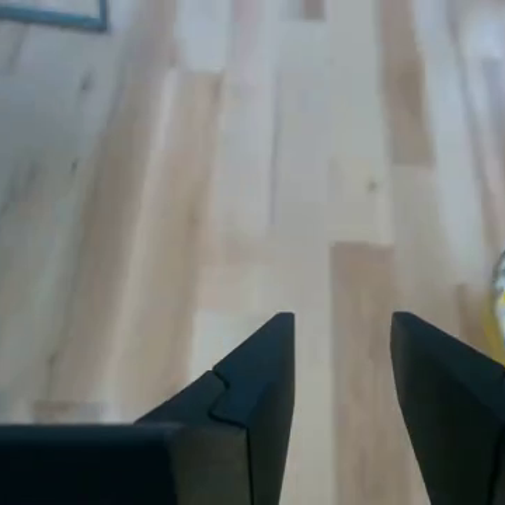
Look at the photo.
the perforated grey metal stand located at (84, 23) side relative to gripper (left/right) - Left.
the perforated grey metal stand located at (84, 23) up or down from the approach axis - Up.
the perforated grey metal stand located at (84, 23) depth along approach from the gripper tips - 31.6 cm.
